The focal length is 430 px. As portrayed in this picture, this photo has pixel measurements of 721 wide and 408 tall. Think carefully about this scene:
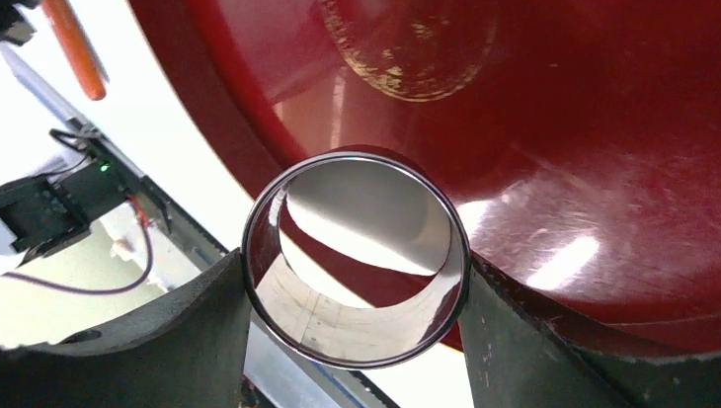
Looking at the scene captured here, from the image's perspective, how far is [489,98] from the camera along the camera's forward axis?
0.450 feet

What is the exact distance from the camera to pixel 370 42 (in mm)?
156

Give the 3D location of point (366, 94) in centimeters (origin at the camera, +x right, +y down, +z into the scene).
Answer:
(0.3, -4.5, 17.3)

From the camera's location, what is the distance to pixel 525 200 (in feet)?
0.498

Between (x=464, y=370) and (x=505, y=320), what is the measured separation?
0.193 meters

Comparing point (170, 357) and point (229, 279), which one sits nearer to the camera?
point (170, 357)

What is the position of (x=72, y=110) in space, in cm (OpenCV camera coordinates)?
(-38.3, -12.5, 55.8)

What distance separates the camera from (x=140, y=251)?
0.918m

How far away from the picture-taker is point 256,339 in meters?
0.595

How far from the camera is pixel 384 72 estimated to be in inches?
6.31

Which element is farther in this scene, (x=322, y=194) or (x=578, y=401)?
(x=322, y=194)

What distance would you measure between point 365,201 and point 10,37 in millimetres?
156

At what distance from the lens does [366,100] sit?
0.574 ft

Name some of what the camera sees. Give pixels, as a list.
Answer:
- shiny metal ring cutter (357,258)

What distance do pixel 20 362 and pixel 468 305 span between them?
0.343ft

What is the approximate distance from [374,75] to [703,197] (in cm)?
11.1

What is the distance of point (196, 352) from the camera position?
0.083 meters

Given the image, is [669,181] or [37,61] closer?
[669,181]
